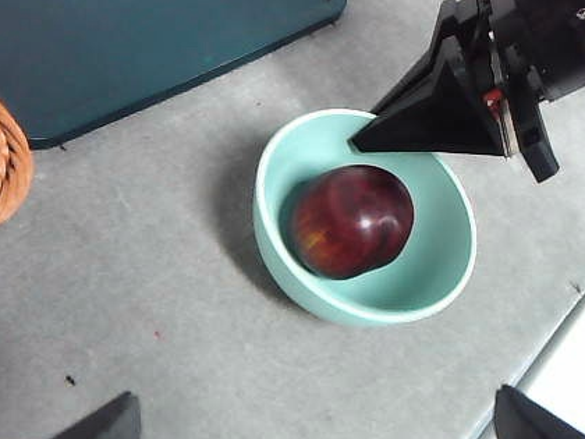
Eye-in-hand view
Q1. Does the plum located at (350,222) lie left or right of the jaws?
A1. Right

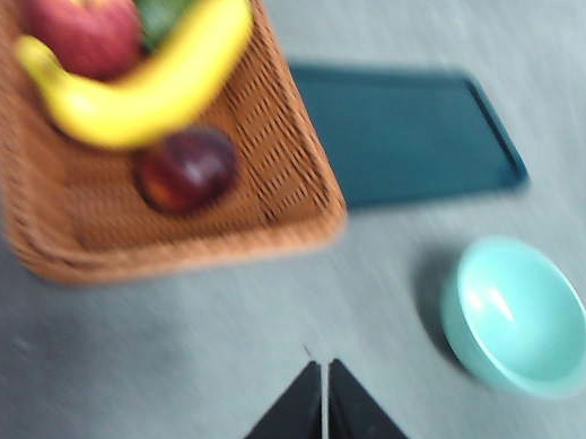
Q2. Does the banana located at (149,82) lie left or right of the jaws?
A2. Left

